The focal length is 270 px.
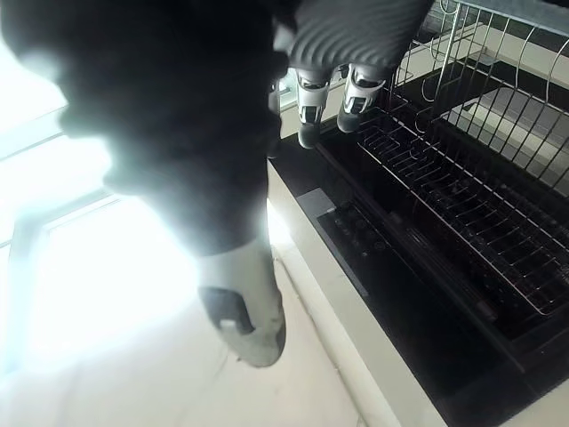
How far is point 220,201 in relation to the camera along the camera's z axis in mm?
67

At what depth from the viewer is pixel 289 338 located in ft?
2.81

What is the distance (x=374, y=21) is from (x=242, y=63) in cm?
6.8

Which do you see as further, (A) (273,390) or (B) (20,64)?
(A) (273,390)

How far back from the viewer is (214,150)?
6.0 centimetres

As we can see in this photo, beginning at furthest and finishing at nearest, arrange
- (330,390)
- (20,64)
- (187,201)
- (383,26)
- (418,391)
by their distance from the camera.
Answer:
(330,390), (418,391), (383,26), (187,201), (20,64)

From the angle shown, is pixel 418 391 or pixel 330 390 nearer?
pixel 418 391

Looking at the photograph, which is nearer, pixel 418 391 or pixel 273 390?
pixel 418 391

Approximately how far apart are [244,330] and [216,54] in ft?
0.22

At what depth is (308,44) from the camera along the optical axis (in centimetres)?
9.7

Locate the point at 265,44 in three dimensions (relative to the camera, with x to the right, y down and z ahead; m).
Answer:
(-0.002, -0.037, 0.054)

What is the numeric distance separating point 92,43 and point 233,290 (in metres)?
0.06

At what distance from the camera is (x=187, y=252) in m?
0.07

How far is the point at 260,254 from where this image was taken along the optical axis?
0.252ft

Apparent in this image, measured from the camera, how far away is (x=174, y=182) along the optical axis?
6.0 cm

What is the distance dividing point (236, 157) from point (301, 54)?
0.06 meters

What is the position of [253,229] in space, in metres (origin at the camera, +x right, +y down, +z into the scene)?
(-0.006, 0.001, 0.074)

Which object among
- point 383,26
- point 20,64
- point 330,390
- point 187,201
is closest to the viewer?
point 20,64

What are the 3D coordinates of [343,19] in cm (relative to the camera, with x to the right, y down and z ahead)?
(2.4, -7.4, 9.6)

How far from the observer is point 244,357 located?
0.09m

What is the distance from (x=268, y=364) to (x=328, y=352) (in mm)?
806

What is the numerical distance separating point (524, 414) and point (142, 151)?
416 millimetres

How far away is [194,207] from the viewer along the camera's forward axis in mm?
65
